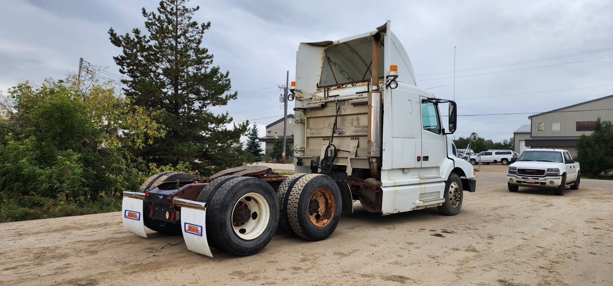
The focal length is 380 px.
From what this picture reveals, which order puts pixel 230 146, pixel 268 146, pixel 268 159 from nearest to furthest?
1. pixel 230 146
2. pixel 268 159
3. pixel 268 146

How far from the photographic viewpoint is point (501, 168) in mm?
36875

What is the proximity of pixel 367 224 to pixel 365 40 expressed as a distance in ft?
12.4

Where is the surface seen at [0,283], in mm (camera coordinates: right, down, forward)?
(-3140, 1447, 3855)

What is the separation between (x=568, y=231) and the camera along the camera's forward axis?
7109mm

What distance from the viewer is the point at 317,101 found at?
8.02 metres

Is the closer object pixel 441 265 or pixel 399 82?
pixel 441 265

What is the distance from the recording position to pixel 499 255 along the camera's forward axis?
209 inches

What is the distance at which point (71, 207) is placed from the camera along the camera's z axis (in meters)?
8.77

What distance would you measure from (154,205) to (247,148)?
49.3 metres

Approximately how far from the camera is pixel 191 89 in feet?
54.6

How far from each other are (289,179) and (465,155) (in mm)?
5393

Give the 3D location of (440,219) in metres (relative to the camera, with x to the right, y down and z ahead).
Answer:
(2.88, 1.66, 8.11)

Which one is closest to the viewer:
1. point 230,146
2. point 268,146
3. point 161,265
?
point 161,265

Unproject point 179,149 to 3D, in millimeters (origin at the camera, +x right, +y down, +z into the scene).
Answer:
(-5051, 259, 14984)

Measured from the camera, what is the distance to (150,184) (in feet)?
19.2

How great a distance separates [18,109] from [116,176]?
3465 millimetres

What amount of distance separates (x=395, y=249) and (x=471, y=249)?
3.86 ft

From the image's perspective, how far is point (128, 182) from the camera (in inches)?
436

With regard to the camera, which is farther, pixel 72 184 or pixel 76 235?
pixel 72 184

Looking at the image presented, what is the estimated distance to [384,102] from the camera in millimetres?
6934

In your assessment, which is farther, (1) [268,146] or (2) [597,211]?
(1) [268,146]

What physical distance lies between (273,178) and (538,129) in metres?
49.7
